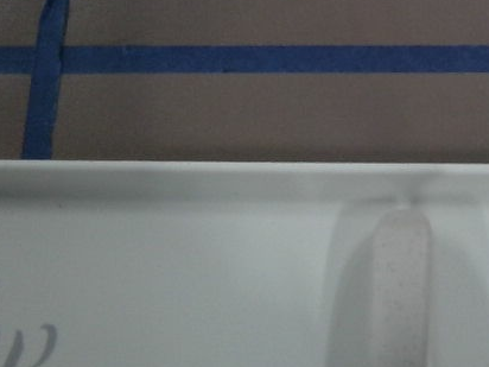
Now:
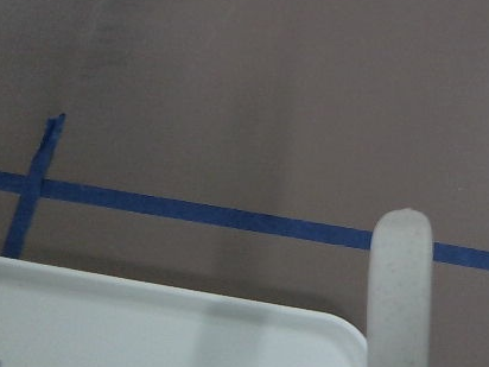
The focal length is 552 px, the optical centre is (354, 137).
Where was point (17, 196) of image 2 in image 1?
[27, 78]
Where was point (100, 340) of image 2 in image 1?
[200, 267]
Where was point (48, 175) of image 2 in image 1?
[67, 40]
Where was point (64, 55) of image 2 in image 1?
out of view
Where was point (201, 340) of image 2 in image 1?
[357, 242]
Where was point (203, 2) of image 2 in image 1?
out of view
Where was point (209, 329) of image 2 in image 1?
[367, 224]
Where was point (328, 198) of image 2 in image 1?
out of view
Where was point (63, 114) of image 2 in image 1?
out of view
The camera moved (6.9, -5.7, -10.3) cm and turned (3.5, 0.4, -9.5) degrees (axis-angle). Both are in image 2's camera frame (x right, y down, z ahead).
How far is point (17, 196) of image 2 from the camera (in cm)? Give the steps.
Same point in image 1: (27, 78)
Lens distortion: small
Without the rotation = (27, 78) rotated by (-3.5, -0.4, 9.5) degrees = (36, 58)
Disparity in y = 58 - 196 = -138 px
Pixels from centre = 58 - 137 = -79 px
Depth = (focal length × move down - pixels from centre × move ahead) / disparity = (552 × (-5.7) - (-79) × (-10.3)) / (-138) = (-3146.4 - 813.7) / (-138) = -3960.1 / (-138) = 28.7 cm
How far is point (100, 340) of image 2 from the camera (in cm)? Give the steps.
Same point in image 1: (200, 267)
Lens distortion: small
Without the rotation = (200, 267) rotated by (-3.5, -0.4, 9.5) degrees = (171, 275)
Disparity in x = 171 - 100 = 71 px
Pixels from centre = 171 - 354 = -183 px
Depth = (focal length × move right - pixels from centre × move ahead) / disparity = (552 × 6.9 - (-183) × (-10.3)) / 71 = (3808.8 - 1884.9) / 71 = 1923.9 / 71 = 27.1 cm
